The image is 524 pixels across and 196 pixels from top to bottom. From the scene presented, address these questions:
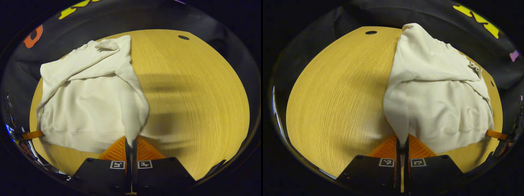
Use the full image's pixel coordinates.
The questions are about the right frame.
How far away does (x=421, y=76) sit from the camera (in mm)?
185

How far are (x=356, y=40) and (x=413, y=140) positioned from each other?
0.423 m

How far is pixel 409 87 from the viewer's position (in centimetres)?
18.3

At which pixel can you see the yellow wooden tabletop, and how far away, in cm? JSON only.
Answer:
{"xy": [339, 90], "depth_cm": 17.4}

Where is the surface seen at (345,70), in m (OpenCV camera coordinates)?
(-0.131, -0.082, 0.194)

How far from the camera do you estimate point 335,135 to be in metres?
0.136

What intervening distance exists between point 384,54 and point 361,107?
0.595ft

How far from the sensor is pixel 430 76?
189mm

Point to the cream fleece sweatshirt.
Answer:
(438,109)

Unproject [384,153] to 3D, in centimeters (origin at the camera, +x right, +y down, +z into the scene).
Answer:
(-1.4, 7.7, 8.6)

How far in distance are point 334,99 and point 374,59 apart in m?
0.156

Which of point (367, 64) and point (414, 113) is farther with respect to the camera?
point (367, 64)

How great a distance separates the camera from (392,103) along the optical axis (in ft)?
0.530

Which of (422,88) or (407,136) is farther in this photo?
(422,88)

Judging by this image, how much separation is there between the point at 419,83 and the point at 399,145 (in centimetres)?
15.0

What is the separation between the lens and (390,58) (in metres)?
0.223

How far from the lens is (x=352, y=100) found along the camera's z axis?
6.71 inches

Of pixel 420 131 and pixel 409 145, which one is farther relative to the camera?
pixel 420 131

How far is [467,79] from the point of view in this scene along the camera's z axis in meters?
0.216
